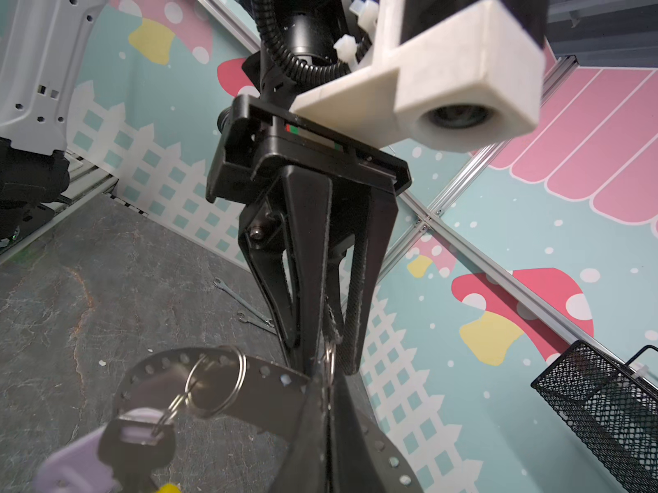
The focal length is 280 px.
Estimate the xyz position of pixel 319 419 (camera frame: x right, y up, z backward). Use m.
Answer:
(-0.002, -0.042, -0.074)

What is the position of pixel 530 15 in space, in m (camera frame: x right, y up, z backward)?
(0.047, 0.051, -0.063)

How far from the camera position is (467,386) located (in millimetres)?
586

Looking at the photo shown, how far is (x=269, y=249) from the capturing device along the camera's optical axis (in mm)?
147

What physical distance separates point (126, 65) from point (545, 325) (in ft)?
3.129

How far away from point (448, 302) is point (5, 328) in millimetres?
776

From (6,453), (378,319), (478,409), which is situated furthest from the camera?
(378,319)

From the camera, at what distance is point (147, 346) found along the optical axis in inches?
16.07

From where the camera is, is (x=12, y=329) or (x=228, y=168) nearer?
(x=228, y=168)

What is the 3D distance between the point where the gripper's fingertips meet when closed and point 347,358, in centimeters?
3.3

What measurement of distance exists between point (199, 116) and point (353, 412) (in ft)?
2.277

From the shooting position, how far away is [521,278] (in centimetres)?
60.4

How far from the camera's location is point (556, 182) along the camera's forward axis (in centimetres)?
64.0

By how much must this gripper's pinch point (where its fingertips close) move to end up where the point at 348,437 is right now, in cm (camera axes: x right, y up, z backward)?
(0.6, 0.4, 2.8)

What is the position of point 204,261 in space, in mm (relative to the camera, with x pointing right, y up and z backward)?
(-287, -32, -638)

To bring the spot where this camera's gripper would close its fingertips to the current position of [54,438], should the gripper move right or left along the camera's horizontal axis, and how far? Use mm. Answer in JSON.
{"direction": "left", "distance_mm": 270}

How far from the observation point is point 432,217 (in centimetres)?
82.0

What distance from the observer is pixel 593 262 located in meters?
0.524

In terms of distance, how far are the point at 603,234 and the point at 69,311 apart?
2.932 ft

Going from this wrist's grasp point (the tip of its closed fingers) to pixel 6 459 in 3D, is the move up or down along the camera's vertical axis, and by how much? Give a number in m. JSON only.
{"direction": "down", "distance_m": 0.129}

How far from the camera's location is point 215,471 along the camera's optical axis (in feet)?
1.163

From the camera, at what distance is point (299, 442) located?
0.219 feet

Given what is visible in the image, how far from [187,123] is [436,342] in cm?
75.8

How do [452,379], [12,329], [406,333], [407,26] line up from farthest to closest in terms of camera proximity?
[406,333]
[452,379]
[12,329]
[407,26]

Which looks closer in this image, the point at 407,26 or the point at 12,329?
the point at 407,26

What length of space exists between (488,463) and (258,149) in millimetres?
638
